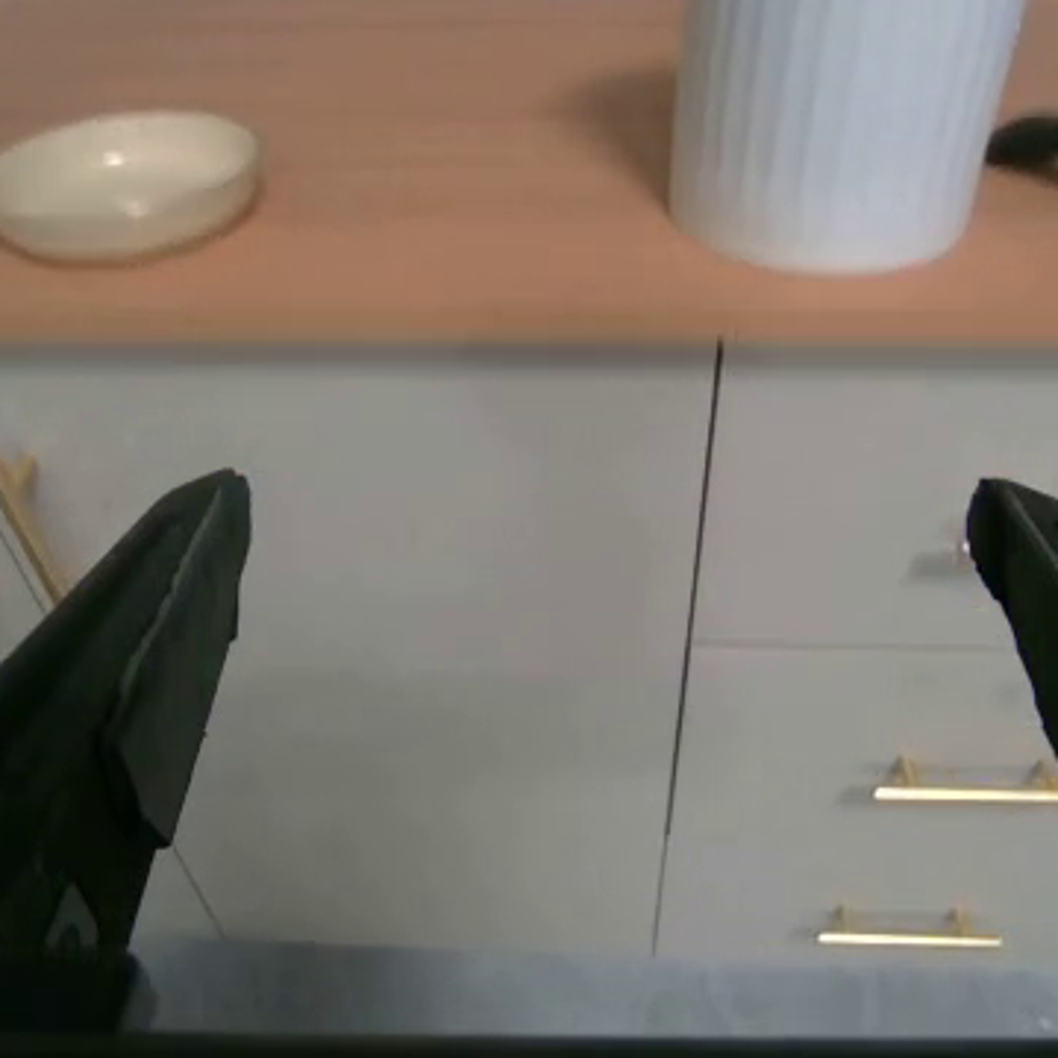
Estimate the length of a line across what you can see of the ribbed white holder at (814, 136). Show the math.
True size ≈ 12.9 cm
Endpoints: (674, 136), (988, 136)
Size in pixels = 988 - 674 = 314 px
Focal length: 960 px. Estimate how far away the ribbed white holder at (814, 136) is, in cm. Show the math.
Depth = focal length · true size / size in pixels = 960 · 12.9 / 314 = 39.4 cm
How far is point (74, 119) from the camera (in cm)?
58.1
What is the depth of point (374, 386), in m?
0.443
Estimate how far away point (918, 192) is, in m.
0.383
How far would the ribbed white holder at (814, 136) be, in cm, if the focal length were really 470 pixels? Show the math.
Depth = focal length · true size / size in pixels = 470 · 12.9 / 314 = 19.3 cm
